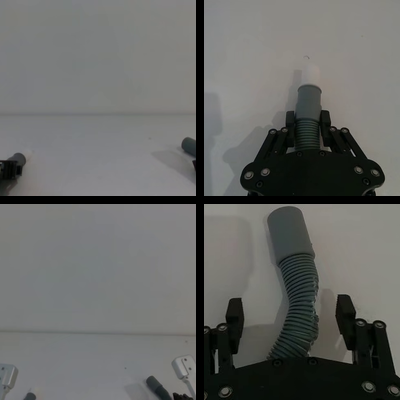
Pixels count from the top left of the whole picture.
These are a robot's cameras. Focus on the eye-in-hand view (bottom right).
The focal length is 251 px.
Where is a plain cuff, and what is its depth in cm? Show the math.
Position in the image: (288, 232)
Opposite edges: (270, 237), (307, 229)
Apparent span = sqrt((307 - 270)^2 + (237 - 229)^2) = 38 px
Real span: about 2.8 cm
Distance from the camera = focal length * real span / apparent span = 251 * 2.8 / 38 = 18.5 cm
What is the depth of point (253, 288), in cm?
19.4
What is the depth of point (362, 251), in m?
0.215
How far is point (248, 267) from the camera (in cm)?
20.1
